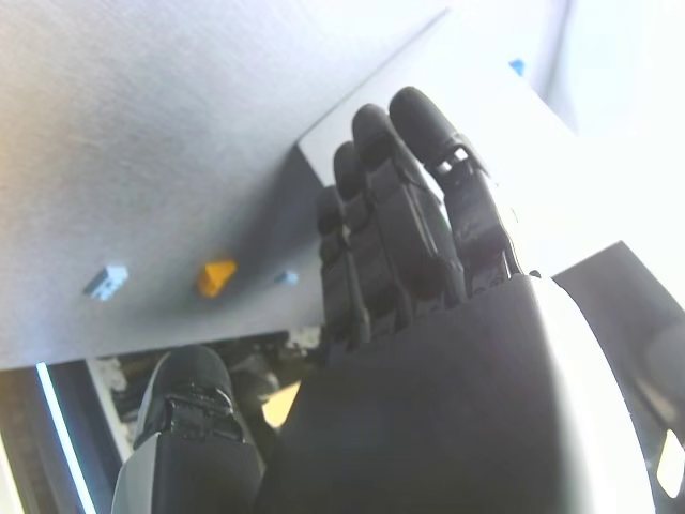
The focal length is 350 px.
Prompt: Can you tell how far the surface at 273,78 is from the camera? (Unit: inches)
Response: 8.2 in

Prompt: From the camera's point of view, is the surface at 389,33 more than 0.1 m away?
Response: Yes

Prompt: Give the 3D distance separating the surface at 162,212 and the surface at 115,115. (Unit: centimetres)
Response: 8.9 cm

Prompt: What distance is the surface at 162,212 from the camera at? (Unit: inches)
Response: 10.1 in

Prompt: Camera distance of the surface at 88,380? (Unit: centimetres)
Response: 59.2 cm

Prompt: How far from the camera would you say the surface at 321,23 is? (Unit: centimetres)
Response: 19.5 cm

